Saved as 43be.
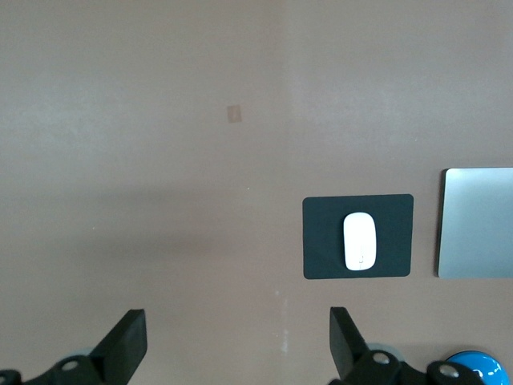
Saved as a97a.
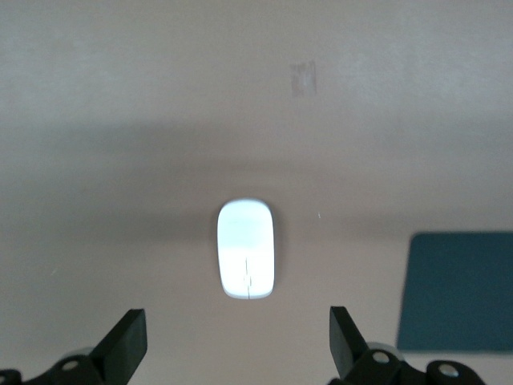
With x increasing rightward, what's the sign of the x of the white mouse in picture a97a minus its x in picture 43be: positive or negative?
Negative.

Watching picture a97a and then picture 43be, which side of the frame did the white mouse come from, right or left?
Left.

